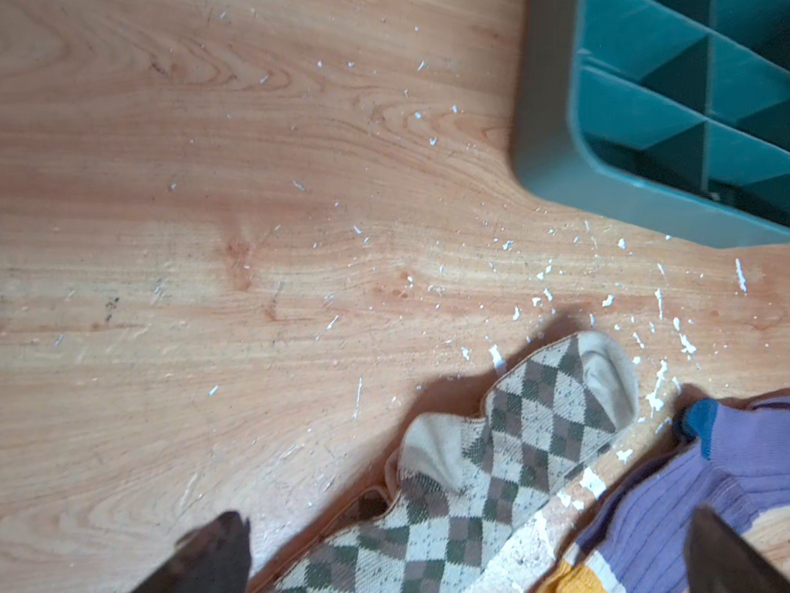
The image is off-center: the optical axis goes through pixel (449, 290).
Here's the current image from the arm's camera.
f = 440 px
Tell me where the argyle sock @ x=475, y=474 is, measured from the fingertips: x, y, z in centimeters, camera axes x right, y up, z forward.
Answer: 0.9, -5.4, 16.1
